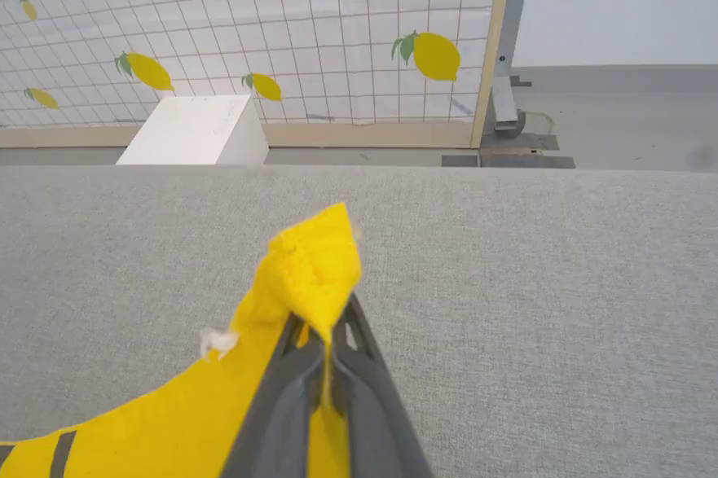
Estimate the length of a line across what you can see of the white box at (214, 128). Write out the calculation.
True span ~ 25.7 cm
Edges: (141, 128), (262, 128)
Apparent span = 262 - 141 = 121 px
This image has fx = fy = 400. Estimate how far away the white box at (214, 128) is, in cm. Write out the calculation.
Distance = focal length * true span / apparent span = 400 * 25.7 / 121 = 85.0 cm
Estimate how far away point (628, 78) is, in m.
0.837
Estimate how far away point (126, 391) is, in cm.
24.5
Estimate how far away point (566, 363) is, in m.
0.216
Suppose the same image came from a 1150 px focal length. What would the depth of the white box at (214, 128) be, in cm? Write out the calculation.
Distance = focal length * true span / apparent span = 1150 * 25.7 / 121 = 244.3 cm
